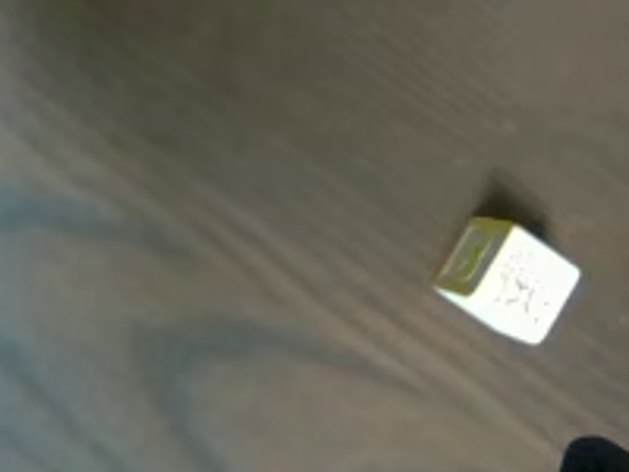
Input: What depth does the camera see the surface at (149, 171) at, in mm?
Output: In this image, the depth of the surface at (149, 171) is roughly 342 mm.
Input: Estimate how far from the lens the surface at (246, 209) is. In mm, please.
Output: The distance between the lens and the surface at (246, 209) is 356 mm.
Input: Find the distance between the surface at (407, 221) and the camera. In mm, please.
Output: The estimated depth of the surface at (407, 221) from the camera is 378 mm.
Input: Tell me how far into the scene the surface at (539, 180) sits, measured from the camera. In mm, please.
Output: The depth at the surface at (539, 180) is 396 mm.
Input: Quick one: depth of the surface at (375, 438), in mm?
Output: The depth of the surface at (375, 438) is 382 mm.
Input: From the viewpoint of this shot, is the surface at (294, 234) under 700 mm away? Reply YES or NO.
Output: YES
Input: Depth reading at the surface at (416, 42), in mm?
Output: In camera coordinates, the surface at (416, 42) has a depth of 373 mm.
